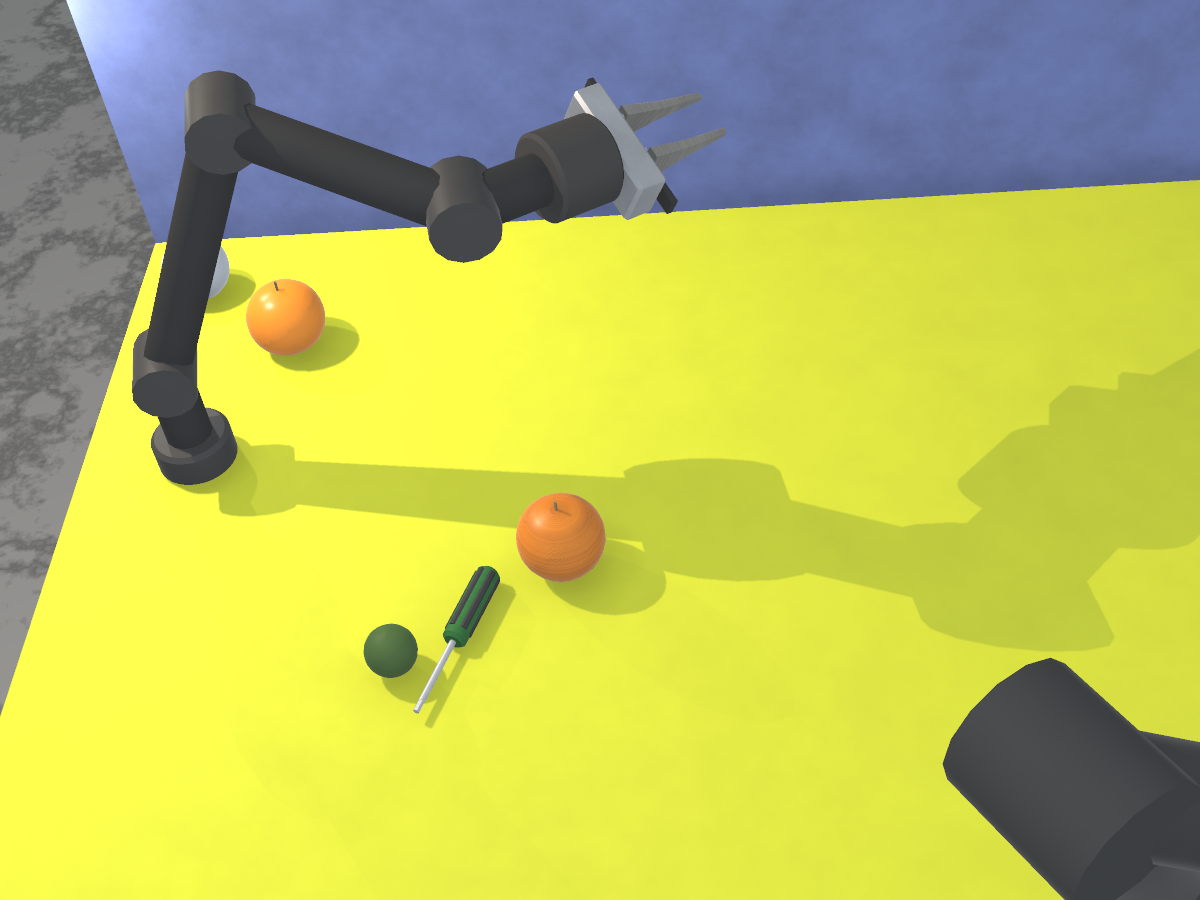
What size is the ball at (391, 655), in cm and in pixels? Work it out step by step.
Actual span: about 4.1 cm
Endpoints: (391, 624), (391, 677)
Apparent span = 677 - 624 = 53 px
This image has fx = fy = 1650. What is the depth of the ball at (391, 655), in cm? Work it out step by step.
Depth = focal length * actual span / apparent span = 1650 * 4.1 / 53 = 127.6 cm
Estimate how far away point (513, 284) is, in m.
1.64
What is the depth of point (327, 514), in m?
1.45
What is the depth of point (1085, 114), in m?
1.63
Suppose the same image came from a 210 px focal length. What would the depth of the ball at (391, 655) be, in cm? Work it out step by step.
Depth = focal length * actual span / apparent span = 210 * 4.1 / 53 = 16.2 cm
